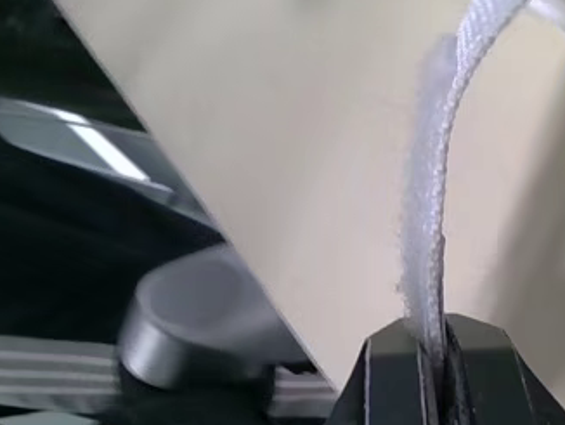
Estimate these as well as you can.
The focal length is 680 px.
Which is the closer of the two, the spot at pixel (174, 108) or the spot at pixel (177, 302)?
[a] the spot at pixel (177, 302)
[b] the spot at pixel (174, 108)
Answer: [b]
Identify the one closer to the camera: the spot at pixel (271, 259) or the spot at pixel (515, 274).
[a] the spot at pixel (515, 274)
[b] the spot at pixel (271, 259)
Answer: [a]
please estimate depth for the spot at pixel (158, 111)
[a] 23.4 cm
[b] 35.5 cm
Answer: [a]
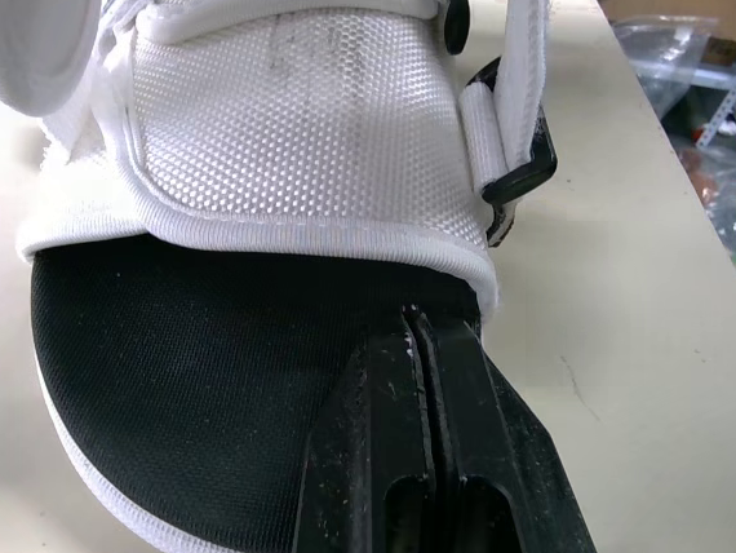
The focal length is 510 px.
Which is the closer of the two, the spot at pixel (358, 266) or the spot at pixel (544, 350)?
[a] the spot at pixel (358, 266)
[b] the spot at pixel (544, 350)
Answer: [a]
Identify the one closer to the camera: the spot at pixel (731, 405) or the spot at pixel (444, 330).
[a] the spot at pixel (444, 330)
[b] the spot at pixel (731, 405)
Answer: [a]
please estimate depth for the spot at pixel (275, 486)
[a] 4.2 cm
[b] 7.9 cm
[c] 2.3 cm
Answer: [b]
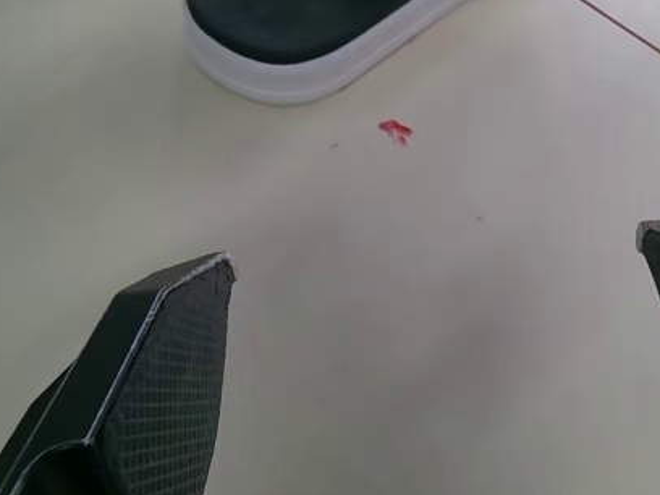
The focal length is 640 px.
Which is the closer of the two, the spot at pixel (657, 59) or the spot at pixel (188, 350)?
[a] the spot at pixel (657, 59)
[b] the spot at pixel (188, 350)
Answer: [b]
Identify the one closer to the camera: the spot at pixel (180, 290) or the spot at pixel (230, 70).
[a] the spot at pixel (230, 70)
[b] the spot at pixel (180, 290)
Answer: [b]
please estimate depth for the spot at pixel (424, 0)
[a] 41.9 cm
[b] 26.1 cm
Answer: [b]
